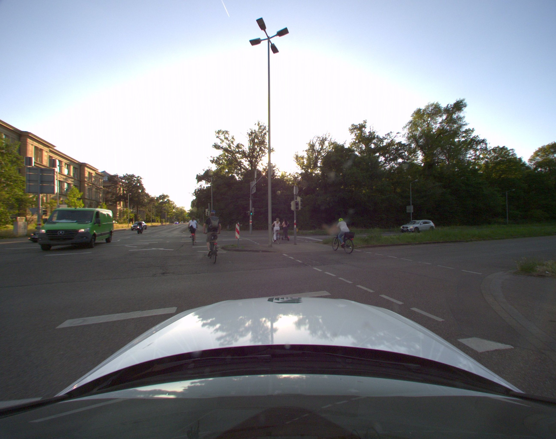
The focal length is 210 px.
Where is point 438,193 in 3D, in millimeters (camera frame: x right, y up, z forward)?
(27353, 4191, 36222)

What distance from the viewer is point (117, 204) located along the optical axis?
6896 centimetres

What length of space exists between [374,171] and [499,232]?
15.9m

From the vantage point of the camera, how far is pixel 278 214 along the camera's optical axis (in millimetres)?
32290

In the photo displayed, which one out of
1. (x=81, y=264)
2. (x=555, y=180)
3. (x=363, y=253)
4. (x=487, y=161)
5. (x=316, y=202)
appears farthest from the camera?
(x=555, y=180)

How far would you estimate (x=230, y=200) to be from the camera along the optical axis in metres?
33.2

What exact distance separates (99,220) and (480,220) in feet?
202

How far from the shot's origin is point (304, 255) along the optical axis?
30.4ft

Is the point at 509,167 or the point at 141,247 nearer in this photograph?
the point at 141,247

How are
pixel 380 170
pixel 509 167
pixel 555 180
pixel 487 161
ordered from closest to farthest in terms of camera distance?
pixel 380 170 < pixel 509 167 < pixel 487 161 < pixel 555 180

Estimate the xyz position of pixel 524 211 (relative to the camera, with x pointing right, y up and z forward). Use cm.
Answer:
(6443, 190, 5528)

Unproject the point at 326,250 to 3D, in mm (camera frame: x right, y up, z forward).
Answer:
(2274, -1623, 10683)

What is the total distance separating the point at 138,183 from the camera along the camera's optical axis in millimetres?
74187

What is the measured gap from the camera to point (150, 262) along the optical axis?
25.3ft

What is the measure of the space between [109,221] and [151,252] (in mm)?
8211

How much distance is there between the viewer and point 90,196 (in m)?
56.5

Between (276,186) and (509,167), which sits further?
(509,167)

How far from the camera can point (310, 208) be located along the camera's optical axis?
3240cm

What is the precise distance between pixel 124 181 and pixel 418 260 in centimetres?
9213

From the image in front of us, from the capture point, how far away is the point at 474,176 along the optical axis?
44.4 metres

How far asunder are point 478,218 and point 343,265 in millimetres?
53757

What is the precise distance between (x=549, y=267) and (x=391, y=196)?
2652 cm

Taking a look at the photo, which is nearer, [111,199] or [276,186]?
[276,186]
